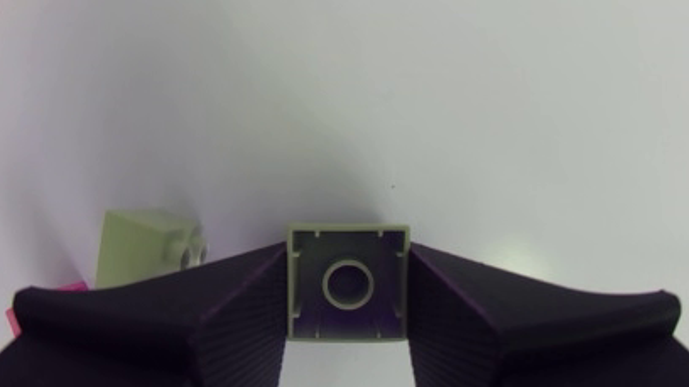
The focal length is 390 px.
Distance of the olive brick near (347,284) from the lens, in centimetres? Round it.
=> approx. 10 centimetres
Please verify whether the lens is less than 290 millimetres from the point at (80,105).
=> yes
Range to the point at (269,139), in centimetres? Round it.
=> approx. 12 centimetres
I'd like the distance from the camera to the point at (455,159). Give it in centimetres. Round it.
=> approx. 12 centimetres
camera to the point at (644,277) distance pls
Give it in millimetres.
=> approx. 126 millimetres
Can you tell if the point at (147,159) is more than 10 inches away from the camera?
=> no
